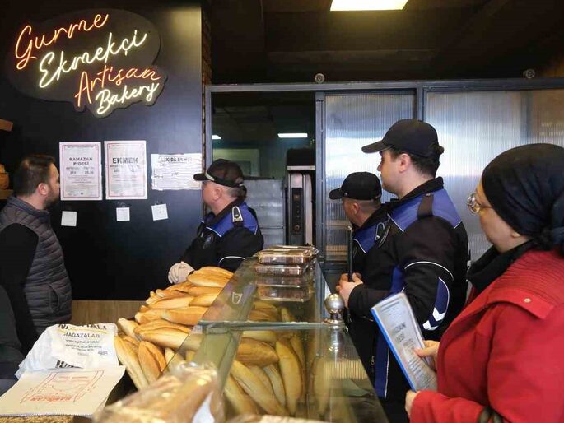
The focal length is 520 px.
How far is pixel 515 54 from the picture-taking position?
227 inches

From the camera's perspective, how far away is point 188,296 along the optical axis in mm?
1928

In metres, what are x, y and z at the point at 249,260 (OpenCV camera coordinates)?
(-0.16, 0.24, 2.53)

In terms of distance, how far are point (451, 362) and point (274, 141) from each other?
532 inches

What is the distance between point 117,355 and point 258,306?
477mm

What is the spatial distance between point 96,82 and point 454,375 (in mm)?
3467

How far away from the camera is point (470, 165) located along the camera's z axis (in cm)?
403

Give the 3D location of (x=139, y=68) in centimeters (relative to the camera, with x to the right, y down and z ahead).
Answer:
(-107, -107, 389)

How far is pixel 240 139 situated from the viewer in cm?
1384

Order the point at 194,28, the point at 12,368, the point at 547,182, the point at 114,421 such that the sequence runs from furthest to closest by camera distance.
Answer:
1. the point at 194,28
2. the point at 12,368
3. the point at 547,182
4. the point at 114,421

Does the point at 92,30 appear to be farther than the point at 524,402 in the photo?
Yes

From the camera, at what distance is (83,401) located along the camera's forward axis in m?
1.39

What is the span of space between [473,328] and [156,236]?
118 inches

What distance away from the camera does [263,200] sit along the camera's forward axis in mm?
5097

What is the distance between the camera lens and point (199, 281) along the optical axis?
2.09 metres

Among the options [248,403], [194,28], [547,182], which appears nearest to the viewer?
[248,403]

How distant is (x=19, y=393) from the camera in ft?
4.75

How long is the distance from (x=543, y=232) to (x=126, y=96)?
3.35 metres

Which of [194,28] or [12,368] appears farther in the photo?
[194,28]

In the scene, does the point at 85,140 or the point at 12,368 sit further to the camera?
the point at 85,140

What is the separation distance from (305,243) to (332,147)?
46.7 inches

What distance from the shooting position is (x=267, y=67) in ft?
22.5

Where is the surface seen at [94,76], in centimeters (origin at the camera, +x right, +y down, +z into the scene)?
(-143, -102, 391)
